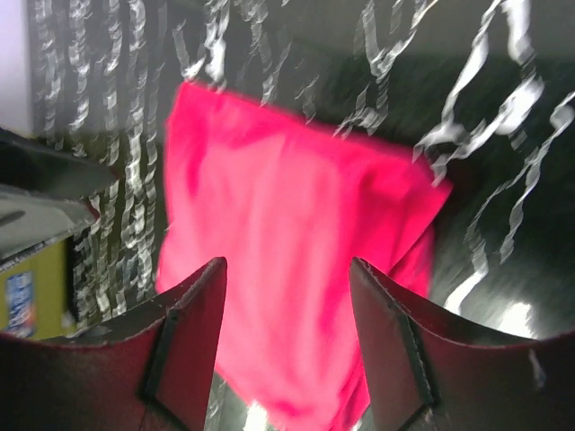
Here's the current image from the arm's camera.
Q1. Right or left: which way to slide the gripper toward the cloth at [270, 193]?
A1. left

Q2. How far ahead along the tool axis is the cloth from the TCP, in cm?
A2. approximately 6.5 cm

